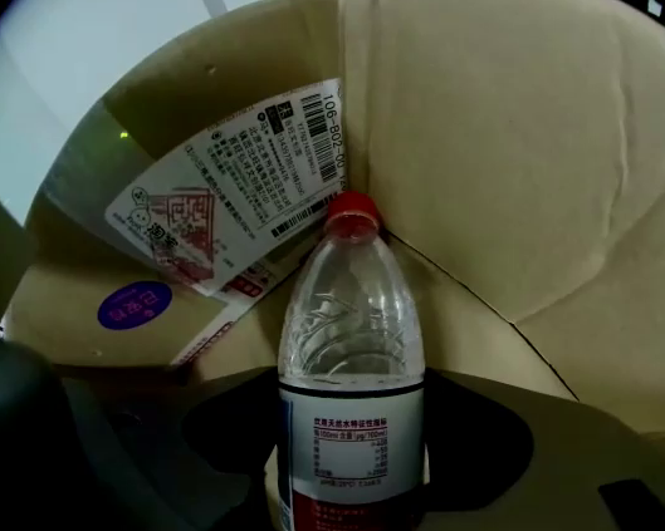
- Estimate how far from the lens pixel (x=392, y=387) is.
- about 6.4 centimeters
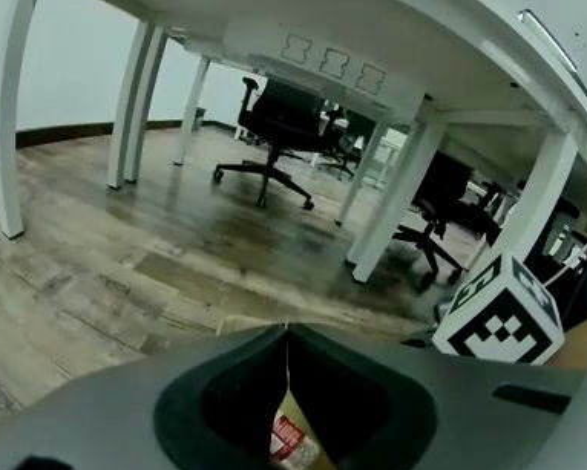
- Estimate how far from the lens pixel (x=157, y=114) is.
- about 188.7 centimeters
